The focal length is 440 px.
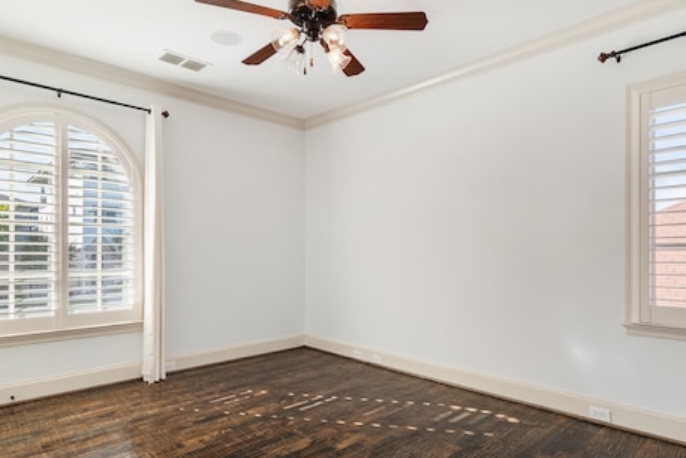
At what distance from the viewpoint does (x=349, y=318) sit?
531 centimetres

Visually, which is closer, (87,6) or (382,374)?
(87,6)

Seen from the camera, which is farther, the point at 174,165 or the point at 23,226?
the point at 174,165

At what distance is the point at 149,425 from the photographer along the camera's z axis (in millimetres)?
3246

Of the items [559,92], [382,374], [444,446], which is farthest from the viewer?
[382,374]

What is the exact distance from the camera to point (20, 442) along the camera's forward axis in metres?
2.97

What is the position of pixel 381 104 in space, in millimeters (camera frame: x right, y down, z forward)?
(435, -1394, 5039)

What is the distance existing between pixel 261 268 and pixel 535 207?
10.7ft

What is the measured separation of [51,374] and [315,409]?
2.40 m

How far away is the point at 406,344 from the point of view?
466 centimetres

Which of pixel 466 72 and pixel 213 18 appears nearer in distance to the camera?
pixel 213 18

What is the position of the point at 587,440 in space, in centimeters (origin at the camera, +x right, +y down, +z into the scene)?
(170, 147, 296)

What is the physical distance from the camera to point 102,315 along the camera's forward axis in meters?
4.20

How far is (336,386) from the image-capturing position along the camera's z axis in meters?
4.14

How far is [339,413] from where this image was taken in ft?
11.4

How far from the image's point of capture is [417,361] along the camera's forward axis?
14.8 feet

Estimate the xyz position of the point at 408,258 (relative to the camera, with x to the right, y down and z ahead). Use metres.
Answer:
(0.70, 0.32, 4.70)

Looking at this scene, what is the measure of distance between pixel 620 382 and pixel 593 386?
0.64 ft

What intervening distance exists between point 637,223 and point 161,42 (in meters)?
3.99

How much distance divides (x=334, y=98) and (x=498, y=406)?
3592 mm

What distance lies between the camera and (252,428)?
3.19 metres

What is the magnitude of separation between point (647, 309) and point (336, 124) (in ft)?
12.7

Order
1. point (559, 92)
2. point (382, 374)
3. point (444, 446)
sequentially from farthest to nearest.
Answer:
1. point (382, 374)
2. point (559, 92)
3. point (444, 446)
